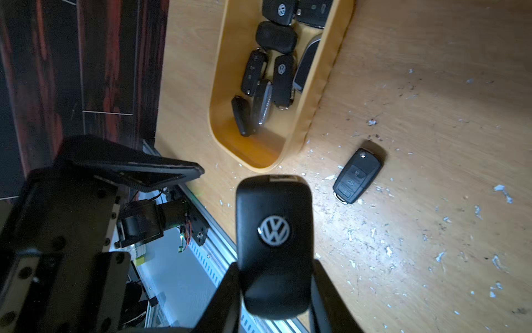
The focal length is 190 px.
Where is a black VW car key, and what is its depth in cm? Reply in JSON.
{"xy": [273, 231], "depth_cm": 7.7}
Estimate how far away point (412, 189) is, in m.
0.199
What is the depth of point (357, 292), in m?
0.247
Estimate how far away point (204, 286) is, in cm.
48.4
